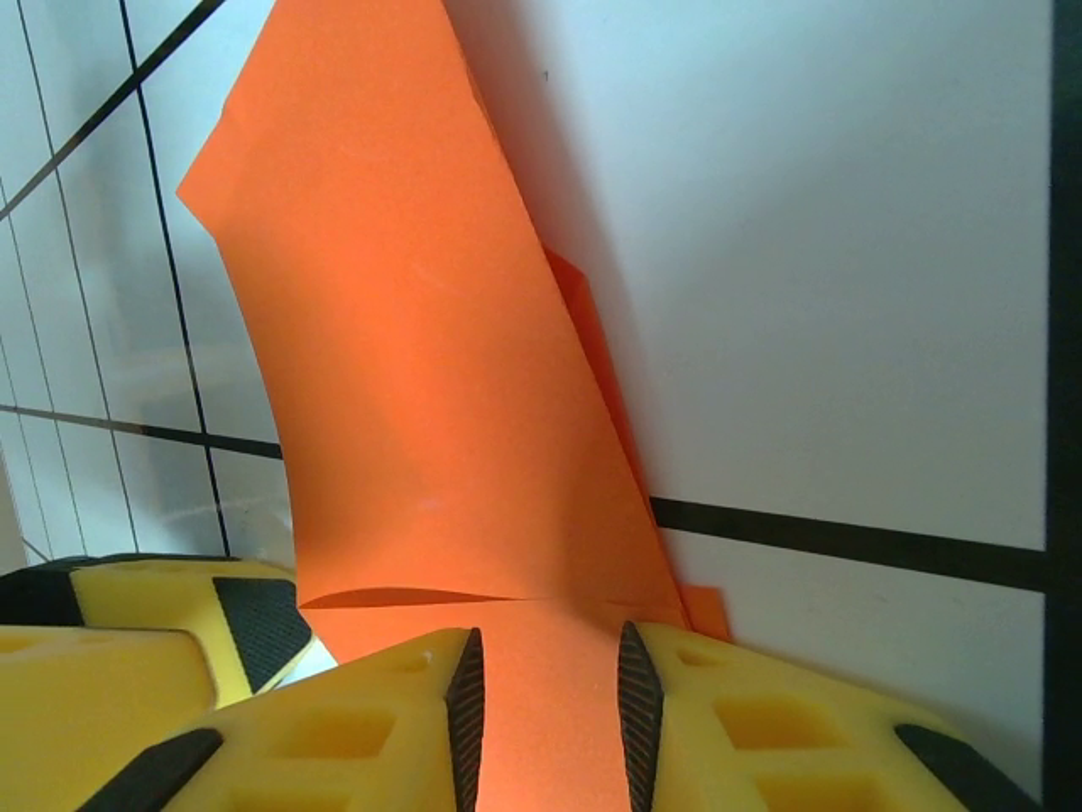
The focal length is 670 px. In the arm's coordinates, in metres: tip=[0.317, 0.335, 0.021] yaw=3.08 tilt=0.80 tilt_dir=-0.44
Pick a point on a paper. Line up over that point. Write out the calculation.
Paper: at (423, 391)
Where the gripper would land: (593, 636)
Gap right in the picture ≈ -0.033 m
Gap up in the picture ≈ 0.034 m
Picture right, in the arm's axes = (cos(yaw), sin(yaw)) = (cos(3.08), sin(3.08)) = (-0.998, 0.062)
Picture up, in the arm's axes = (-sin(yaw), cos(yaw)) = (-0.062, -0.998)
Move = gap right × picture right + gap up × picture up = -0.033 × (-0.998, 0.062) + 0.034 × (-0.062, -0.998) = (0.031, -0.036) m
Goal = tip + move = (0.317, 0.335) + (0.031, -0.036) = (0.348, 0.299) m
Length of the move = √(0.031² + (-0.036)²) = 0.048 m
Lined up before the move (within 0.02 m)? 0.048 ≥ 0.02, so no
